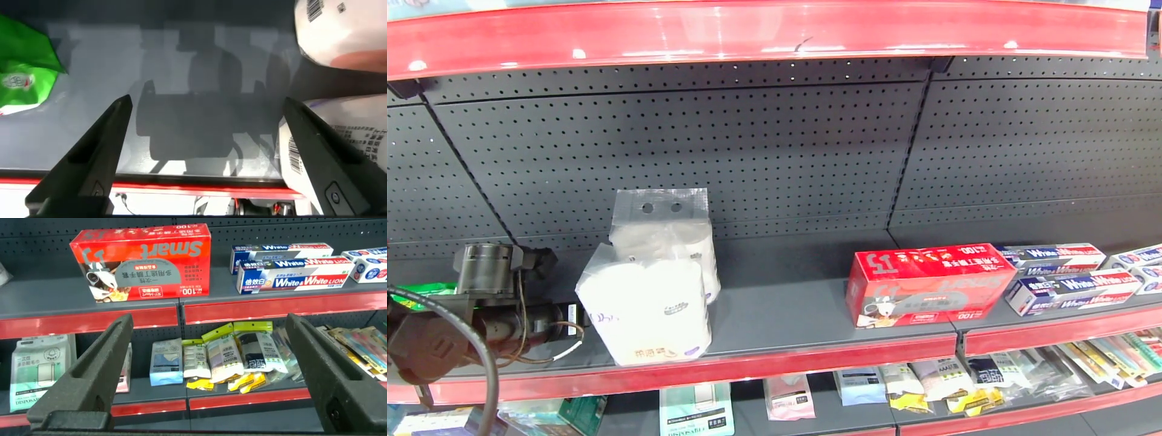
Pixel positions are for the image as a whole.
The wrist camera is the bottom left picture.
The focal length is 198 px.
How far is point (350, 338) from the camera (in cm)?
86.3
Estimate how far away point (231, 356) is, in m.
0.742
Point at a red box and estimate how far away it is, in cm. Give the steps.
Position in the image: (142, 263)
Edges: (80, 267), (209, 259)
Apparent size = sqrt((209 - 80)^2 + (267 - 259)^2) = 129 px
True size: about 23.1 cm
Depth = focal length * true size / apparent size = 198 * 23.1 / 129 = 35.5 cm
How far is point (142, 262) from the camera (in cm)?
35.3
